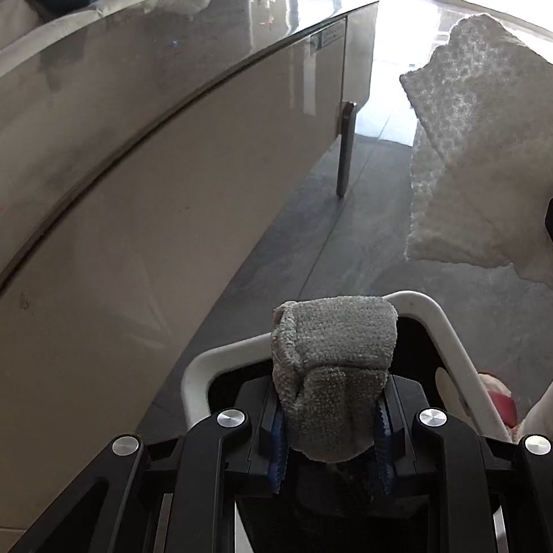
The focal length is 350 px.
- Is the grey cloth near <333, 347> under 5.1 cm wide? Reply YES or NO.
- YES
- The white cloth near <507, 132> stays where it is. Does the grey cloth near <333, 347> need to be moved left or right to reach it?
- right
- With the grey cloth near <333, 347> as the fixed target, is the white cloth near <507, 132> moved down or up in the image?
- down
